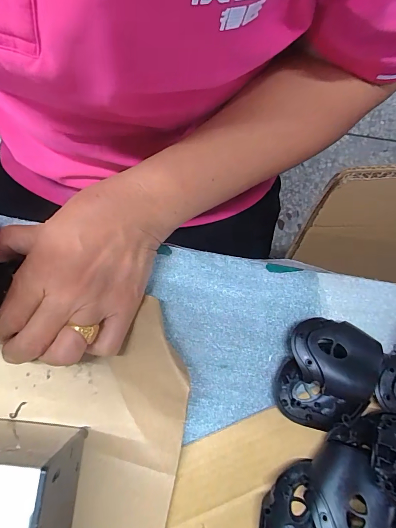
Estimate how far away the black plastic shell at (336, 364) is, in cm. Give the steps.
Edge pixels: (291, 353), (383, 353)
True span ≈ 6.5 cm
Span in the image = 383 - 291 = 92 px
Focal length ≈ 330 px
Depth = focal length × true span / span in the image = 330 × 6.5 / 92 = 23.3 cm
